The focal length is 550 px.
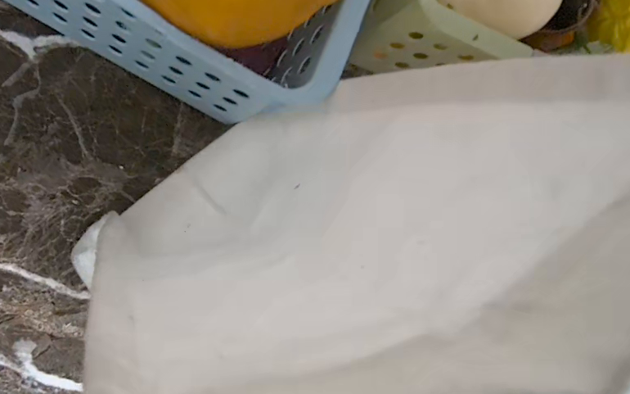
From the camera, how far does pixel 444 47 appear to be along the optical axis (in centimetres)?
28.9

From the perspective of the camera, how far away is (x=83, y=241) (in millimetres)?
257

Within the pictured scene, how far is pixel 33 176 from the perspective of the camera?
253 mm

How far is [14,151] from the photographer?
9.83 inches

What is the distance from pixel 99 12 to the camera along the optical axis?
224mm

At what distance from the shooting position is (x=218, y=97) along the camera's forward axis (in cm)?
26.1

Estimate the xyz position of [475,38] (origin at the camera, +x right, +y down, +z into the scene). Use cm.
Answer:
(6.7, -6.6, 28.1)

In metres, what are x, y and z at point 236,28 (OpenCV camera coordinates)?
(-0.031, -0.060, 0.213)

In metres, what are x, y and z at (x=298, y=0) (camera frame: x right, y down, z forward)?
(-0.009, -0.069, 0.216)

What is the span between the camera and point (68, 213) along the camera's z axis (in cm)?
26.0

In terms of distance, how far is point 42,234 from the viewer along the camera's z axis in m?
0.25

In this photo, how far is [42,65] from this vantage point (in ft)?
0.86
